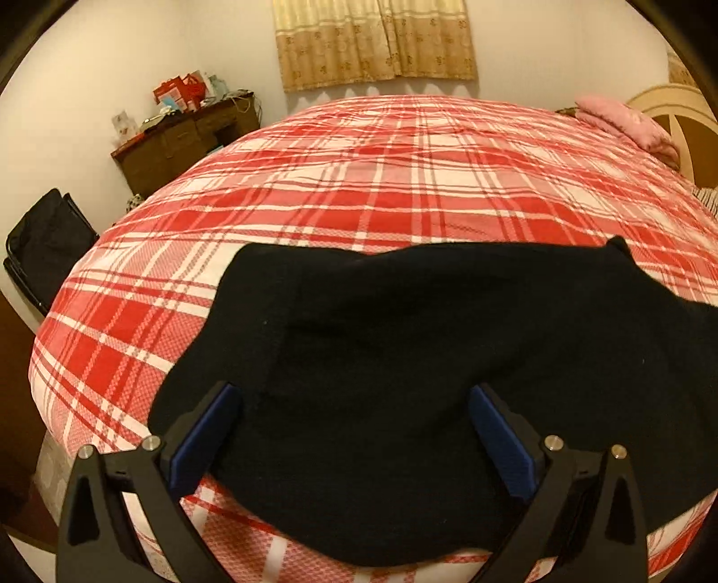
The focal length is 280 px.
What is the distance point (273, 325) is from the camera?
124 millimetres

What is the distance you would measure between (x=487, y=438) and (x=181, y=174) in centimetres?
185.2

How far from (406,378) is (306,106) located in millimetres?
2464

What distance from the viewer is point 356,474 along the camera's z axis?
0.087 metres

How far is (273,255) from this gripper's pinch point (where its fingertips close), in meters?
0.076

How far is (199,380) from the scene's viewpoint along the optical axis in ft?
0.359

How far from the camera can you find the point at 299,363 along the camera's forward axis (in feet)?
0.375

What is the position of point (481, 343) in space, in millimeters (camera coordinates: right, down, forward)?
(58, 17, 112)

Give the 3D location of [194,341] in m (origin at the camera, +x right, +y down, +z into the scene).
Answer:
(-0.078, 0.018, 0.121)

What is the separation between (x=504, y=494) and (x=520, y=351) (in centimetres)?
6.3

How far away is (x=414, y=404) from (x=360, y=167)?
27.1 cm

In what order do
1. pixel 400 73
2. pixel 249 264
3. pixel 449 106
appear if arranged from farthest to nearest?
pixel 400 73, pixel 449 106, pixel 249 264

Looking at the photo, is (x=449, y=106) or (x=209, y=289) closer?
(x=209, y=289)

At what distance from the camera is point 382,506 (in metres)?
0.077

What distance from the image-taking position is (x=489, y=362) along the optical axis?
106 millimetres

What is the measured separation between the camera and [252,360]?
4.54 inches

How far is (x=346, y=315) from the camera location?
122 millimetres

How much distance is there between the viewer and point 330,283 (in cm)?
12.7

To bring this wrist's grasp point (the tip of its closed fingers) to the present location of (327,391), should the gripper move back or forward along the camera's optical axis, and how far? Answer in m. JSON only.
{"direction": "back", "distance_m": 0.023}

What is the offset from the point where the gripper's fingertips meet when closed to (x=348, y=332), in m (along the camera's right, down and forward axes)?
(-0.001, -0.023, -0.010)

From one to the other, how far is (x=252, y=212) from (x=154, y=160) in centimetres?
171.3

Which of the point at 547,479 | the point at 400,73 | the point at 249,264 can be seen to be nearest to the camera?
the point at 547,479

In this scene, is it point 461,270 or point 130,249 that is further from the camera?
point 130,249

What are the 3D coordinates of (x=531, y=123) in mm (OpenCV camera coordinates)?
(501, -507, 509)

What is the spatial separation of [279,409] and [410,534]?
0.071m

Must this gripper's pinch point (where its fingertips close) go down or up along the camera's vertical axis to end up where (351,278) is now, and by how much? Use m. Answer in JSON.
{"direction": "up", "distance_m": 0.047}
